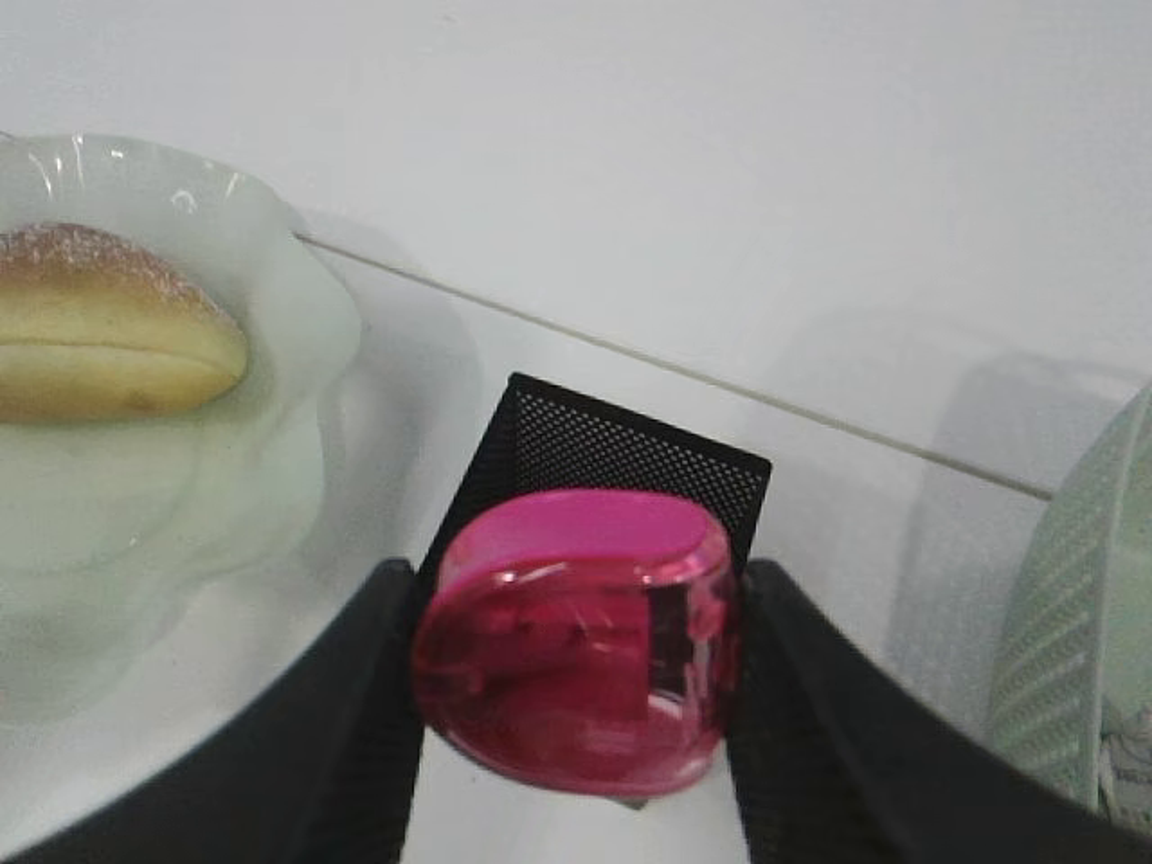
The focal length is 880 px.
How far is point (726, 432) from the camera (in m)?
0.350
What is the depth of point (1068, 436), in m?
0.357
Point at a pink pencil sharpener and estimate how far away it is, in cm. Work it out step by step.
Location: (573, 656)
Edges: (414, 643), (735, 643)
Size in the image = 735 − 414 = 321 px
Actual size ≈ 3.8 cm
Distance = focal length × actual size / size in the image = 880 × 3.8 / 321 = 10.4 cm
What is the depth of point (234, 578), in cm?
30.9
